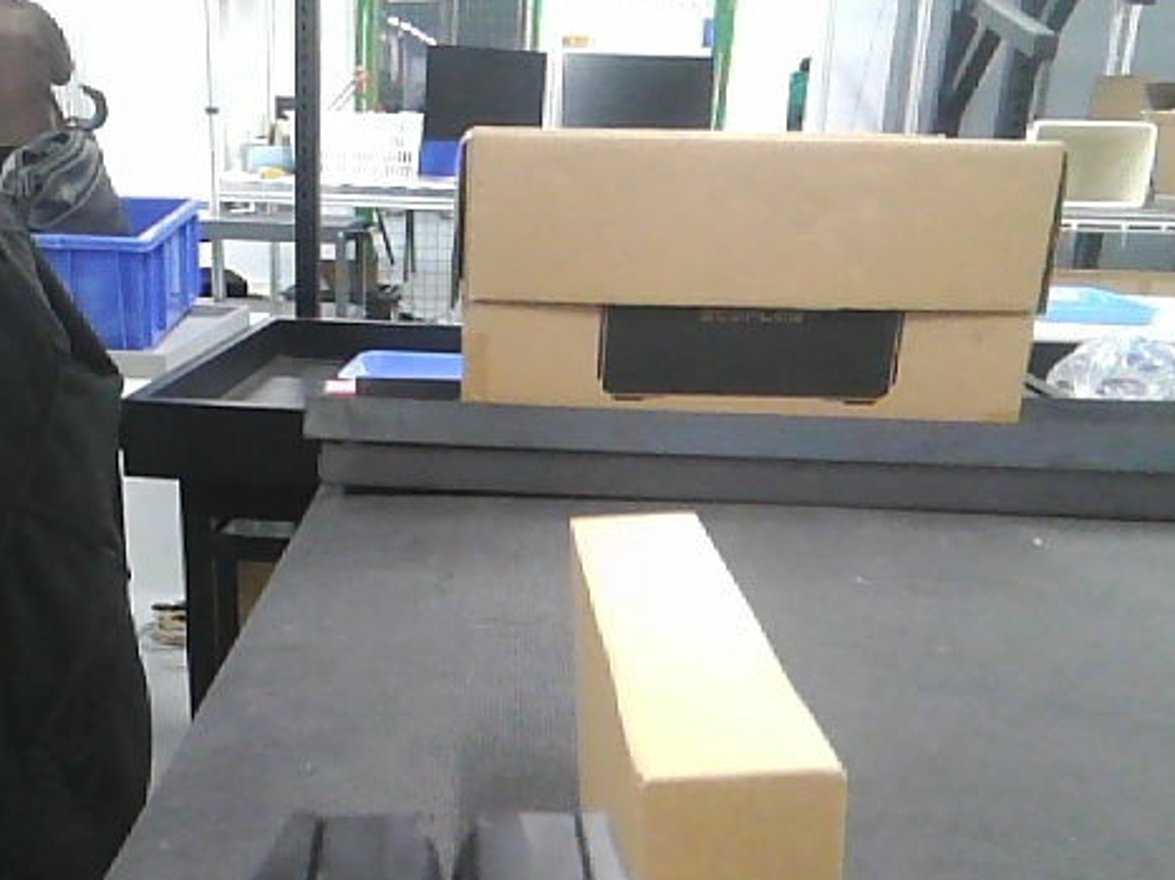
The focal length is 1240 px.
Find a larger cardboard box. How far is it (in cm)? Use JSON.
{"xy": [757, 271], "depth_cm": 100.4}
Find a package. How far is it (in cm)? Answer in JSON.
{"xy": [702, 745], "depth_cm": 33.8}
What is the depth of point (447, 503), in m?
1.05
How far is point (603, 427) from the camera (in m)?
1.03
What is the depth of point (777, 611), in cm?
82.4
